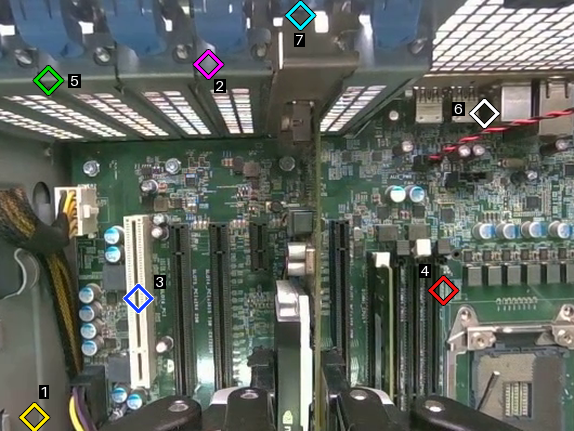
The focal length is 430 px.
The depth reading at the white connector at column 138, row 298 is 0.21 metres.
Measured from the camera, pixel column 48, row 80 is 0.11 metres away.
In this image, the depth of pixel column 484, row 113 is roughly 0.21 metres.
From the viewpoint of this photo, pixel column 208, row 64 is 0.11 metres away.
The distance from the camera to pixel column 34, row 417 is 0.19 metres.
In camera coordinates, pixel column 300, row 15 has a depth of 0.11 metres.
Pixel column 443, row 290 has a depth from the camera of 0.23 metres.
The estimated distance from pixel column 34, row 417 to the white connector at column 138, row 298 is 0.07 metres.
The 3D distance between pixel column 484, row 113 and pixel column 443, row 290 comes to 0.09 metres.
